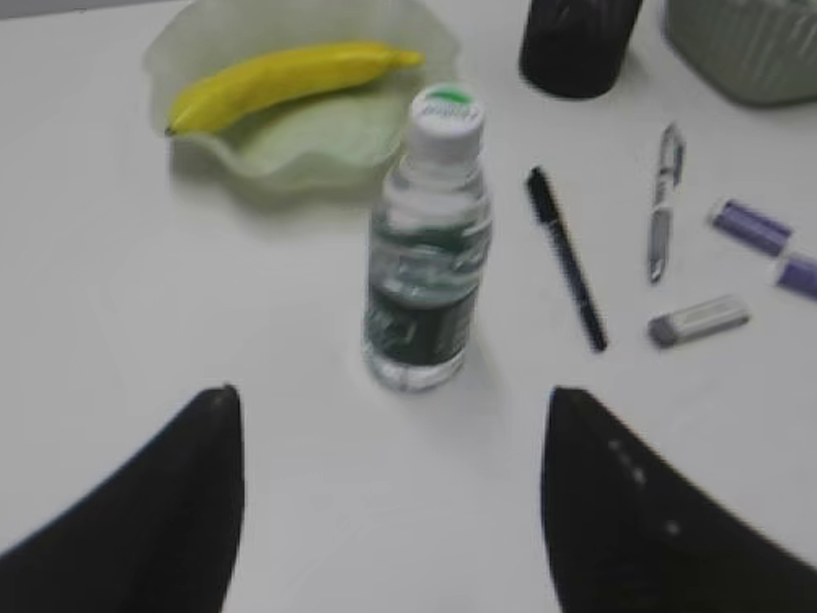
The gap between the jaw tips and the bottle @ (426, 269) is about 240 millimetres.
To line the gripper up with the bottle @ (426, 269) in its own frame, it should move 19 millimetres right and 74 millimetres down.
